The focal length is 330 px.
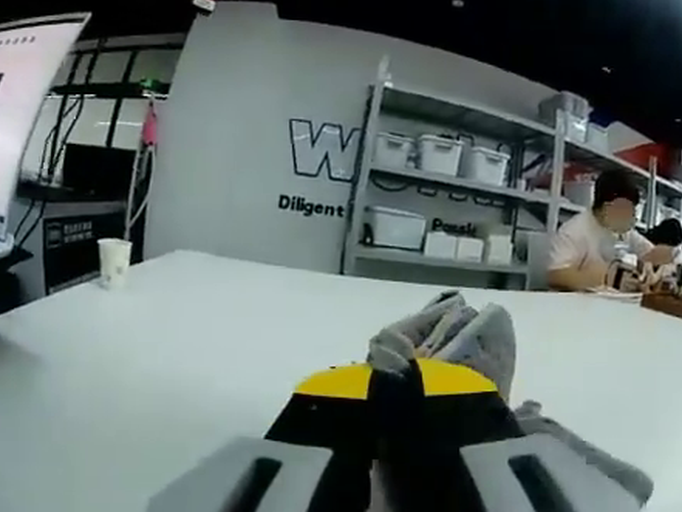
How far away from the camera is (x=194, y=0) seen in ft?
0.92

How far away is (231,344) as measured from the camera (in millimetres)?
433

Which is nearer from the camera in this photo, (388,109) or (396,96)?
(396,96)

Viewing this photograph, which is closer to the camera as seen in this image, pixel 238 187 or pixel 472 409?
pixel 472 409

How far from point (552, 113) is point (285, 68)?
2404 mm

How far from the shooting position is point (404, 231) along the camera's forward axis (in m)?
2.34

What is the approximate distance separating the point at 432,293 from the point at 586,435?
26.87 inches

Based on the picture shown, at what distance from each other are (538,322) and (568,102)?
251.2 cm

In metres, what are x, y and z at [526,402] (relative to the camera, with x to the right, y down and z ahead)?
(0.215, 0.188, 0.324)

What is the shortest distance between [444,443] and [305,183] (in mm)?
2630

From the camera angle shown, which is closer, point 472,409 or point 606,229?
point 472,409

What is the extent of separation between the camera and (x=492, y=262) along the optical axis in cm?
236.8

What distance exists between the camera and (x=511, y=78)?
2609 millimetres

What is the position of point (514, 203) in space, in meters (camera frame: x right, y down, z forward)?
(1.616, -0.472, 2.736)

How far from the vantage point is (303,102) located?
8.161 ft

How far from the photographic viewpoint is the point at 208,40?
2206 mm

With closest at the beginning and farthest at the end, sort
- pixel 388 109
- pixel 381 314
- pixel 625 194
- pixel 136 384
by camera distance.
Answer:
1. pixel 136 384
2. pixel 381 314
3. pixel 625 194
4. pixel 388 109

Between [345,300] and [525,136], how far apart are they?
251.9 cm

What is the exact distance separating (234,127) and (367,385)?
2704 millimetres

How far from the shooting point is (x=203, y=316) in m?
0.51

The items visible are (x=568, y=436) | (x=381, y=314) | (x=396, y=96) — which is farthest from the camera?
(x=396, y=96)

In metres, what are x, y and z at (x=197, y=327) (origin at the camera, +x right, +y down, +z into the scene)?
(-0.222, 0.112, 0.461)

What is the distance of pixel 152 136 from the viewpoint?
6.828 ft
